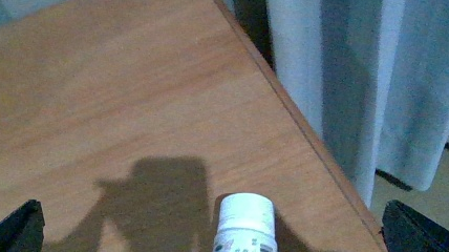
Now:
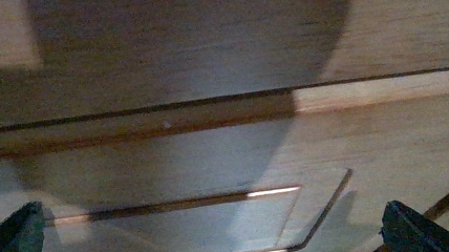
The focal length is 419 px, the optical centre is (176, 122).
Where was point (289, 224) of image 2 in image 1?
out of view
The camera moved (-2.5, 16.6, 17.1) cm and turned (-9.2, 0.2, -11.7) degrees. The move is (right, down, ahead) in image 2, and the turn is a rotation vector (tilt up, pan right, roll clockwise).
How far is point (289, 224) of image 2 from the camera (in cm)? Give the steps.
In image 1: out of view, so can't triangulate
Estimated depth: about 14.2 cm
